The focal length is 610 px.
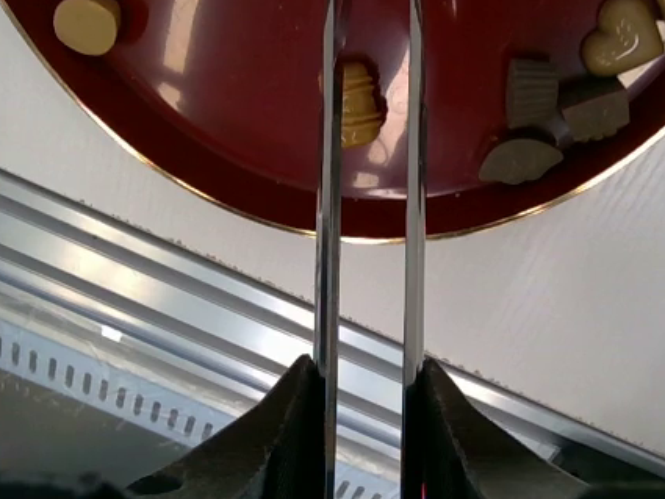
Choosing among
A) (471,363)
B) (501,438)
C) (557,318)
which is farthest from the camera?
(471,363)

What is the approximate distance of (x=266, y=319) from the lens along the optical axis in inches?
12.67

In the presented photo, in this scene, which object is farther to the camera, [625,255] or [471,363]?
[471,363]

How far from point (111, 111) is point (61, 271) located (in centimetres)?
11.1

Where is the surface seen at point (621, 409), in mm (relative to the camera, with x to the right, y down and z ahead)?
(149, 82, 299)

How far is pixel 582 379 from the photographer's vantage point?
29.7 cm

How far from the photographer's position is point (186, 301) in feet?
1.07

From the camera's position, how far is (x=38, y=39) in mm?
255

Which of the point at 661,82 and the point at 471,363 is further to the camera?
the point at 471,363

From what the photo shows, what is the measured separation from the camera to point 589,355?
0.951ft

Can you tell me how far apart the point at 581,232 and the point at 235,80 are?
163mm

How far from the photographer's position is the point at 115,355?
1.166 ft

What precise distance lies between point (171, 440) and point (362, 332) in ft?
0.49

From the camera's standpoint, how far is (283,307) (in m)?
0.32

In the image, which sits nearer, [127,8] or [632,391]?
[127,8]

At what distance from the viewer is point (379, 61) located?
248mm

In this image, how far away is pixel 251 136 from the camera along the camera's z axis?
0.904 ft

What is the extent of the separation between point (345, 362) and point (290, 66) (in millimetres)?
151

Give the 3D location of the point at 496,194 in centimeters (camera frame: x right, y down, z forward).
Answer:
(6.8, -2.2, 25.1)

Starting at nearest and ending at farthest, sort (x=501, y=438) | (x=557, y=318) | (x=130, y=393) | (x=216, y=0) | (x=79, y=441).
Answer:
(x=501, y=438) < (x=216, y=0) < (x=557, y=318) < (x=130, y=393) < (x=79, y=441)

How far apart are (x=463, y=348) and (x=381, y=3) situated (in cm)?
16.5

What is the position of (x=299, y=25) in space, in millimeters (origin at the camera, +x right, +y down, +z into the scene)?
(-13, -88, 250)

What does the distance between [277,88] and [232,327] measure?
0.13 meters
